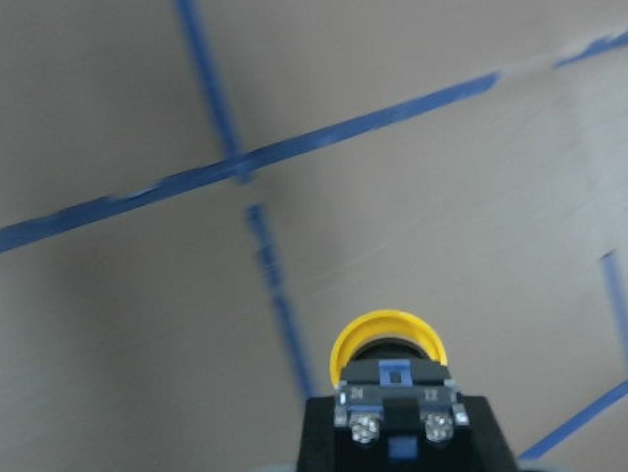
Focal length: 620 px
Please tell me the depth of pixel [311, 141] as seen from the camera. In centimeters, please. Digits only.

34.5

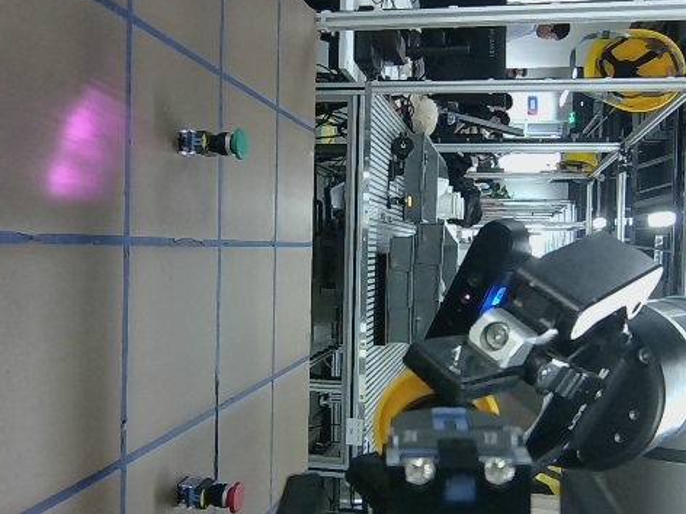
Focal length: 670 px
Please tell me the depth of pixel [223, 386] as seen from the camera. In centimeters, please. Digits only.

100.2

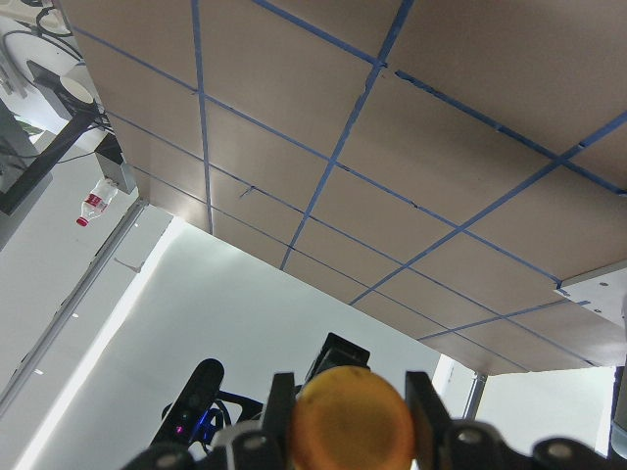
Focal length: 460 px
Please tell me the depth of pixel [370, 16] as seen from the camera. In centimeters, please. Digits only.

47.4

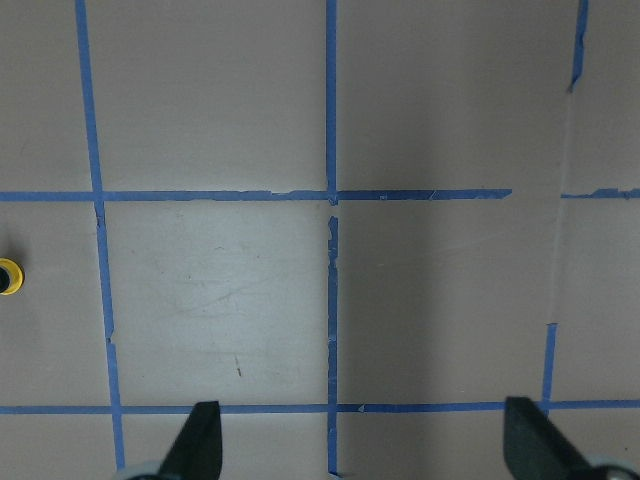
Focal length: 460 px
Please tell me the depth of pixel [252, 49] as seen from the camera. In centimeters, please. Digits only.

45.3

